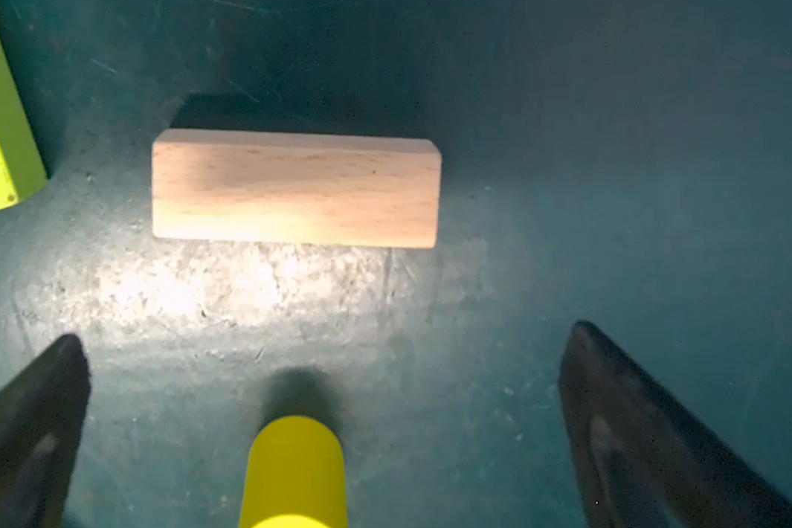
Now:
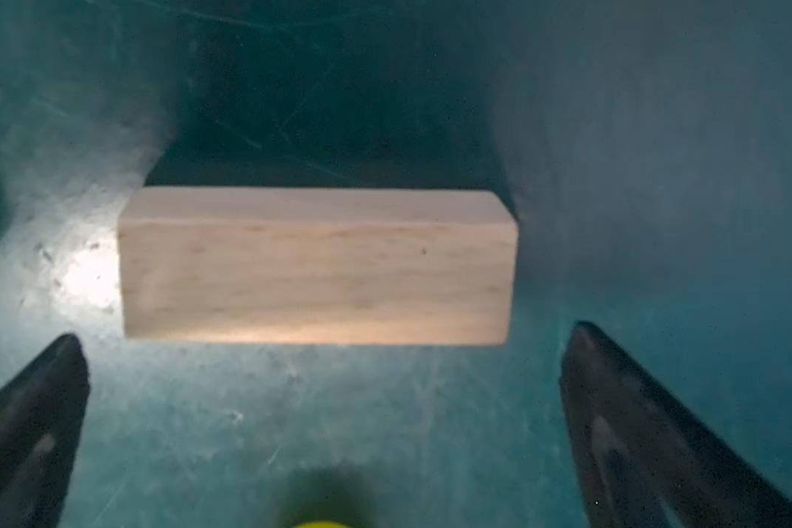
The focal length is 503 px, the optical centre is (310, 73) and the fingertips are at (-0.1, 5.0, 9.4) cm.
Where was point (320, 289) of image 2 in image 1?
[298, 199]
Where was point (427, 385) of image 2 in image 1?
[381, 291]
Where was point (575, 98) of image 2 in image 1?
[488, 68]
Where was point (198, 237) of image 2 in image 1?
[211, 157]
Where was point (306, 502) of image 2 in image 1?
[284, 398]
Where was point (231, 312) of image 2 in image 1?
[233, 216]
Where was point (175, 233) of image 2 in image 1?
[194, 153]
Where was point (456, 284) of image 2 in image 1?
[398, 199]
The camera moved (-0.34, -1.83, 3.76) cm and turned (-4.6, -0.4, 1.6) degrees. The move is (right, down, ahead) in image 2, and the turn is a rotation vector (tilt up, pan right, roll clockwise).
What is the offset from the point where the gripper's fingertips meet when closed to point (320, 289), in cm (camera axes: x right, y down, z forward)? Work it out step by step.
Same point in image 1: (298, 199)
Lens distortion: small
Corrected for the turn = (298, 199) rotated by (4.6, 0.4, -1.6) degrees = (305, 157)
Parallax in y = 157 - 289 = -132 px
Pixels from centre = 157 - 73 = 84 px
Depth = (focal length * move down - pixels from centre * move ahead) / parallax = (503 * (-1.83) - 84 * 3.76) / (-132) = (-920.49 - 315.84) / (-132) = -1236.33 / (-132) = 9.4 cm
Right of the camera: about 0.2 cm
Down from the camera: about 3.8 cm
From the fingertips = (right, down, depth) - fingertips = (0.2, 3.8, 9.4) - (-0.1, 5.0, 9.4) = (0.3, -1.2, 0.0) cm
Would closing now pinch that exact spot? maybe
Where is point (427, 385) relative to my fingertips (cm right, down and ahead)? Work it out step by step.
Same point in image 1: (381, 291)
Lens distortion: small
Corrected for the turn = (381, 291) rotated by (4.6, 0.4, -1.6) degrees = (388, 243)
Parallax in y = 243 - 385 = -142 px
Pixels from centre = 243 - 73 = 170 px
Depth = (focal length * move down - pixels from centre * move ahead) / parallax = (503 * (-1.83) - 170 * 3.76) / (-142) = (-920.49 - 639.2) / (-142) = -1559.69 / (-142) = 11.0 cm
Right of the camera: about 2.6 cm
Down from the camera: about 6.4 cm
From the fingertips = (right, down, depth) - fingertips = (2.6, 6.4, 11.0) - (-0.1, 5.0, 9.4) = (2.7, 1.4, 1.6) cm
Would closing now pinch that exact spot? no
